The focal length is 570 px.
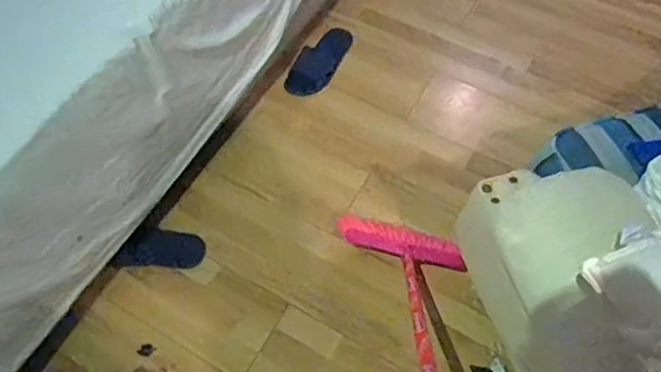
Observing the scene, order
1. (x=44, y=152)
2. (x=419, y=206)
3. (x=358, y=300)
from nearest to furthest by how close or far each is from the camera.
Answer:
(x=44, y=152), (x=358, y=300), (x=419, y=206)

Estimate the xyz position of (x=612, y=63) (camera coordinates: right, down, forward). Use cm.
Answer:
(84.2, -36.5, 170.7)

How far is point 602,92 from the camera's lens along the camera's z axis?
1.66 metres

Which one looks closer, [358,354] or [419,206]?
[358,354]

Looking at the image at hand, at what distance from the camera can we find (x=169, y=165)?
1273 mm

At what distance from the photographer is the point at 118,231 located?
1.22 m

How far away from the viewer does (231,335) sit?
128.3 centimetres

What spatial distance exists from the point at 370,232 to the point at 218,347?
42.5cm

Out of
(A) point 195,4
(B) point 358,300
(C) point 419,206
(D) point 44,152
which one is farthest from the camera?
(C) point 419,206

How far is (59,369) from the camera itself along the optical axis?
1.24 meters

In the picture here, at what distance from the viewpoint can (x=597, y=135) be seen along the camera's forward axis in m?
1.03

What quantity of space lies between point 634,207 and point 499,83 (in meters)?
0.86

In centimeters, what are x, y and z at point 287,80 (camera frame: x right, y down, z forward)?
(-11.8, -29.3, 158.2)

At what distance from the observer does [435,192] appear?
147.7cm

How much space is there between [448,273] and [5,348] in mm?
907

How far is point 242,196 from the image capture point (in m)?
1.45

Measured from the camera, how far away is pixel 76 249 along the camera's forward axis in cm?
114.0

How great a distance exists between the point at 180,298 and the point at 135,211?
23.1cm

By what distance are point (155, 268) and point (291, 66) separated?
64.6 centimetres

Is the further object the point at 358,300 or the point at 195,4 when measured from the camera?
the point at 358,300

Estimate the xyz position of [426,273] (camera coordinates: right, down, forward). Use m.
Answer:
(0.222, 0.203, 1.318)

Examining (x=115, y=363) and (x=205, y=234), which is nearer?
(x=115, y=363)

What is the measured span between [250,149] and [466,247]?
24.30 inches
